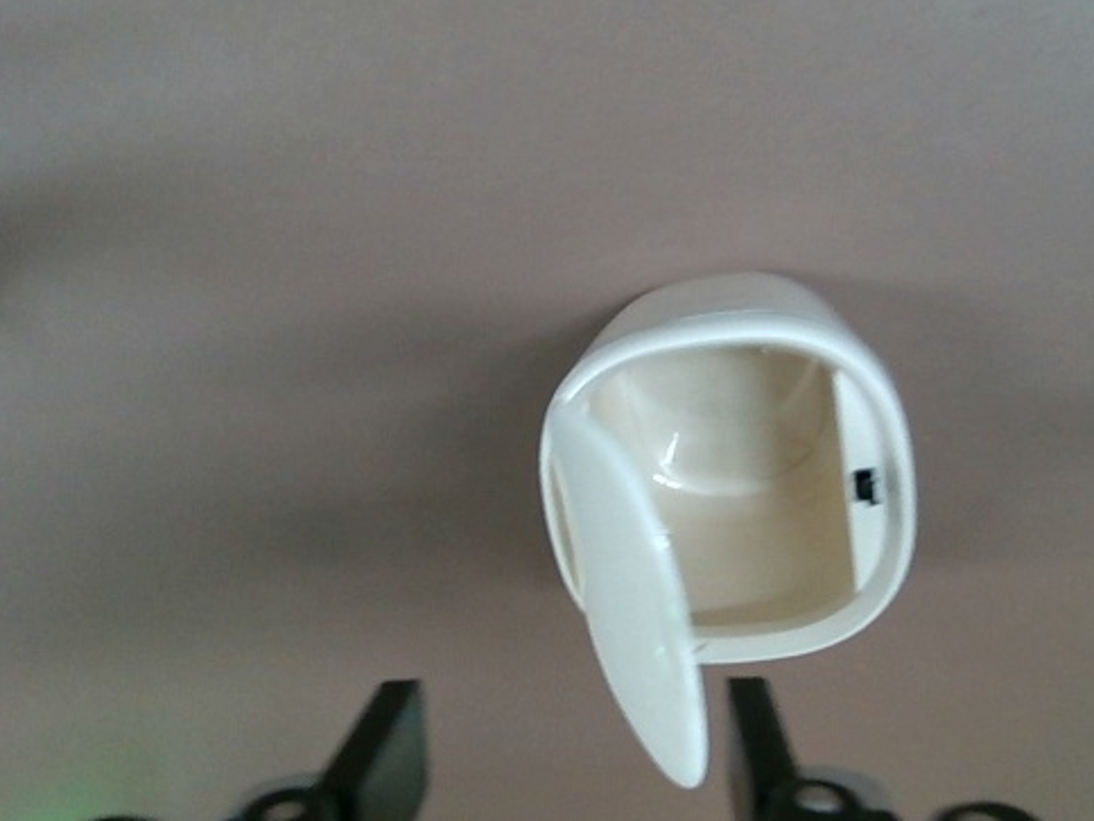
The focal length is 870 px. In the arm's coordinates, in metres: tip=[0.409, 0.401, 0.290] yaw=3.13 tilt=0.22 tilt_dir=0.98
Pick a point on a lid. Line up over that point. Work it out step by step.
Lid: at (640, 598)
Where the gripper would land: (688, 323)
Offset right in the image ~ -0.004 m
Offset up in the image ~ -0.052 m
Image right, in the arm's axes = (cos(yaw), sin(yaw)) = (cos(3.13), sin(3.13)) = (-1.000, 0.012)
Image up, in the arm's axes = (-sin(yaw), cos(yaw)) = (-0.012, -1.000)
Move = offset right * image right + offset up * image up = -0.004 * (-1.000, 0.012) + (-0.052) * (-0.012, -1.000) = (0.005, 0.052) m
Goal = tip + move = (0.409, 0.401) + (0.005, 0.052) = (0.414, 0.453) m
Length of the move = sqrt(0.005**2 + 0.052**2) = 0.052 m
Already lined up (within 0.02 m)? 0.052 >= 0.02, so no
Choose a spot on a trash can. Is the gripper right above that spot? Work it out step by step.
Trash can: at (728, 498)
Where the gripper would land: (688, 323)
Offset right in the image ~ 0.021 m
Offset up in the image ~ -0.083 m
Image right, in the arm's axes = (cos(yaw), sin(yaw)) = (cos(3.13), sin(3.13)) = (-1.000, 0.012)
Image up, in the arm's axes = (-sin(yaw), cos(yaw)) = (-0.012, -1.000)
Move = offset right * image right + offset up * image up = 0.021 * (-1.000, 0.012) + (-0.083) * (-0.012, -1.000) = (-0.020, 0.083) m
Goal = tip + move = (0.409, 0.401) + (-0.020, 0.083) = (0.389, 0.484) m
Length of the move = sqrt((-0.020)**2 + 0.083**2) = 0.085 m
Lined up (within 0.02 m)? 0.085 >= 0.02, so no
